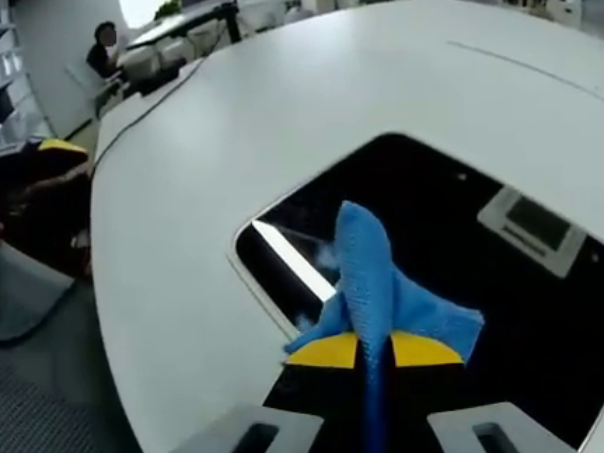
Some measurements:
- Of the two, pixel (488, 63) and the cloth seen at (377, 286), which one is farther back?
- pixel (488, 63)
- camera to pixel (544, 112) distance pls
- around 8.5 inches
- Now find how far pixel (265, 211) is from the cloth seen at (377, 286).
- around 4.2 inches
